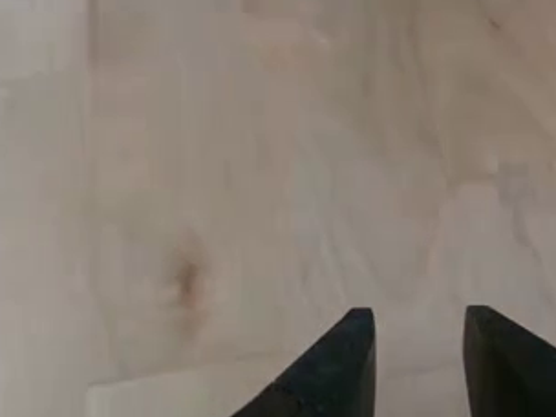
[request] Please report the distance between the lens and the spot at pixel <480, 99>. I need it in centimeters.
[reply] ~14.9cm
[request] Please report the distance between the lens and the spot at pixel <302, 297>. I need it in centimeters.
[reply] ~13.7cm
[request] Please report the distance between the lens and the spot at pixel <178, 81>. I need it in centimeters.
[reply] ~17.5cm
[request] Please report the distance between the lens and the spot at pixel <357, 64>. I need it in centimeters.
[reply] ~16.3cm
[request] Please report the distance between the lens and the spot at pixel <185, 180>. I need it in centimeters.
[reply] ~16.0cm
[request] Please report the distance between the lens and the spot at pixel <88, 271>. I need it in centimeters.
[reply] ~15.5cm
